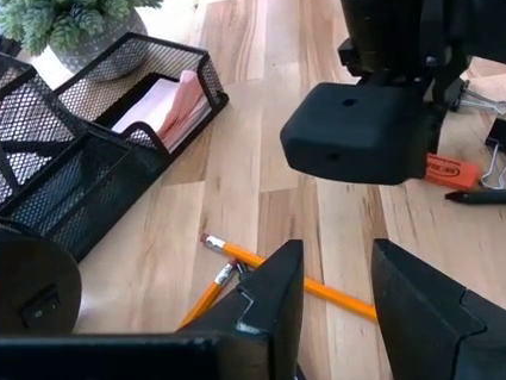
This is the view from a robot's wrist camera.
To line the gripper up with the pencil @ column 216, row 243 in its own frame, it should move 7.4 centimeters left and 6.7 centimeters down.
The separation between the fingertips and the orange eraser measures 17.6 centimeters.
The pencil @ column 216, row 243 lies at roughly 26.3 centimeters from the camera.
